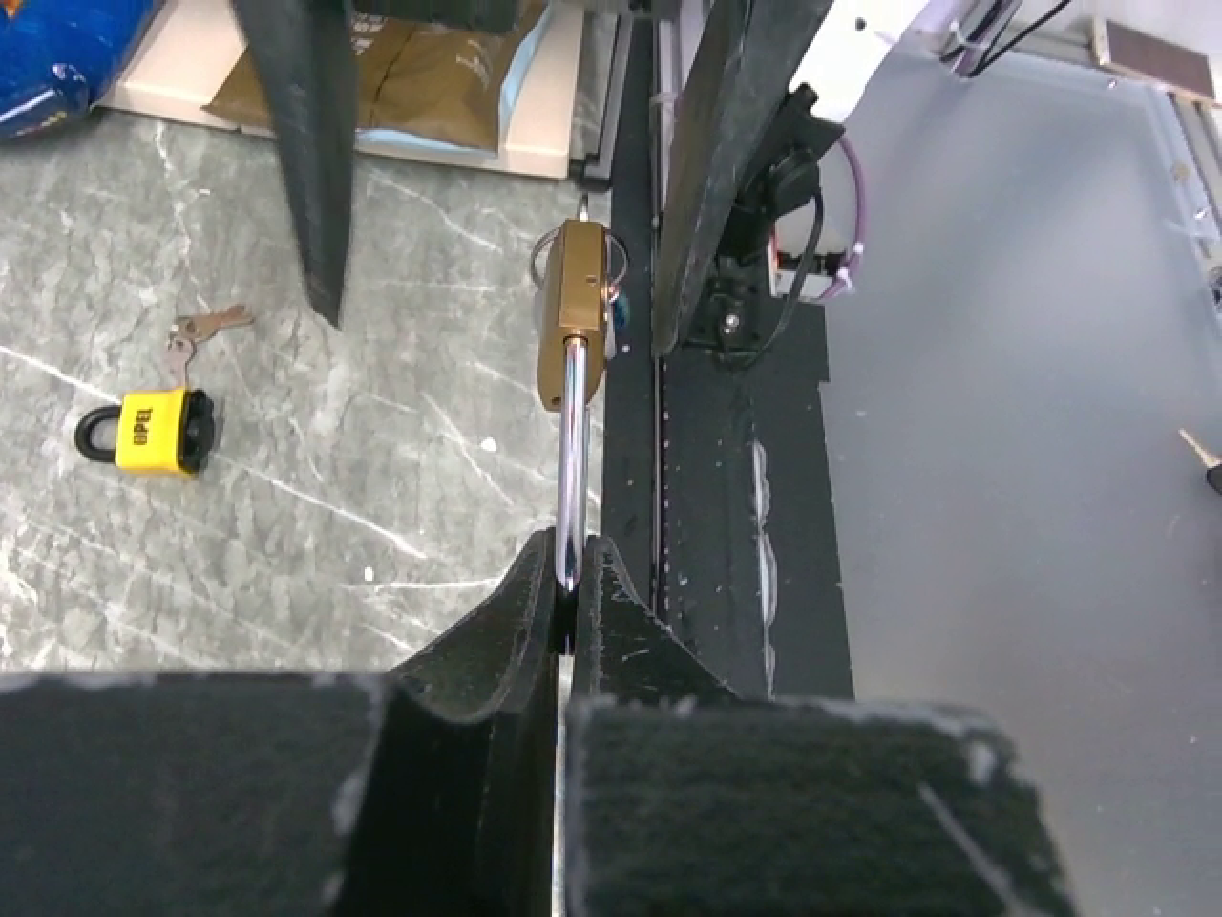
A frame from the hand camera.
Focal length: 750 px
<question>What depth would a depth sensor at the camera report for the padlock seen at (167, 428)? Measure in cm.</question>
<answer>40.6 cm</answer>
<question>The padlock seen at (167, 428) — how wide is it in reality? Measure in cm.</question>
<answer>4.5 cm</answer>
